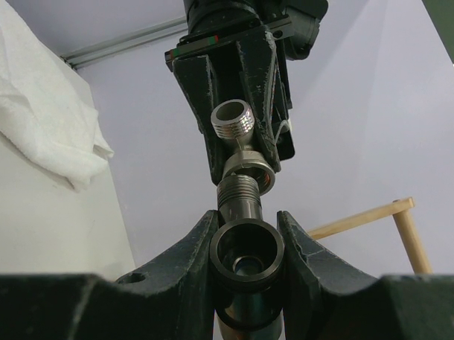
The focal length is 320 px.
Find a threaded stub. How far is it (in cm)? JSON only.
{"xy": [231, 117], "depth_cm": 15.9}
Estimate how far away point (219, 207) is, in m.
0.145
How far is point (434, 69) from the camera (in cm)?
84.6
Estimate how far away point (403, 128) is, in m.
0.822
